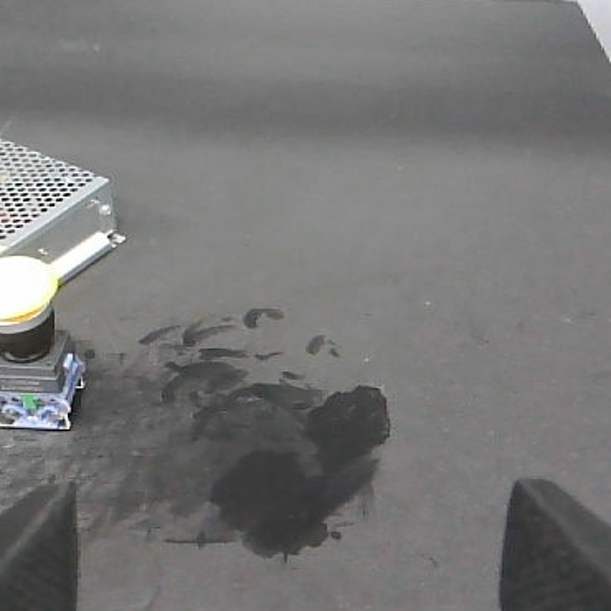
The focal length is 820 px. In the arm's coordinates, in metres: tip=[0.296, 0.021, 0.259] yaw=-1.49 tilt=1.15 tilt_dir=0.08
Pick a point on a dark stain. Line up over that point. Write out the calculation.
Dark stain: at (293, 466)
Spot straight below the gripper: below the picture
Error right in the picture ≈ 0.007 m
Error up in the picture ≈ 0.155 m
Picture right, in the arm's axes = (cos(yaw), sin(yaw)) = (cos(-1.49), sin(-1.49)) = (0.081, -0.997)
Picture up, in the arm's axes = (-sin(yaw), cos(yaw)) = (0.997, 0.081)
Move = error right × picture right + error up × picture up = 0.007 × (0.081, -0.997) + 0.155 × (0.997, 0.081) = (0.155, 0.006) m
New position = tip + move = (0.296, 0.021) + (0.155, 0.006) = (0.451, 0.027) m
Length of the move = √(0.155² + 0.006²) = 0.155 m
Lined up already (within 0.02 m)? 0.155 ≥ 0.02, so no
